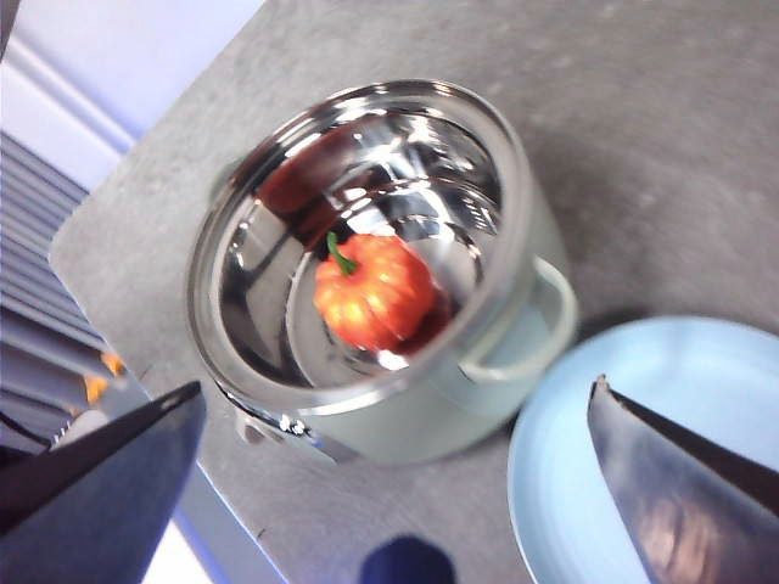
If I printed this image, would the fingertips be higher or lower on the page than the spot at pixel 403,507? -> Higher.
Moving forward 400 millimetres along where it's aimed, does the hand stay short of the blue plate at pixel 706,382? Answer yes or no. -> No.
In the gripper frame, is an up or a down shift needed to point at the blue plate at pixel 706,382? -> down
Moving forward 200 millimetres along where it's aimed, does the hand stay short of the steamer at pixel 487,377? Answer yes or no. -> No.
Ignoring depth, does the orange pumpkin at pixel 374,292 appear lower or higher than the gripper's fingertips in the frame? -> Higher.
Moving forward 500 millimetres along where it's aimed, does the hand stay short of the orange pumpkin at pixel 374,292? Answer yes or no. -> No.
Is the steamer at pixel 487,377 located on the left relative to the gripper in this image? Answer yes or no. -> No.
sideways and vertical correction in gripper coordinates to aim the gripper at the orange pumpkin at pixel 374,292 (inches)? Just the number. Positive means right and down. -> -0.6, 2.2
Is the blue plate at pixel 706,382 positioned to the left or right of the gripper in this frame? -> right
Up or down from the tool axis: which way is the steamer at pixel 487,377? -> down
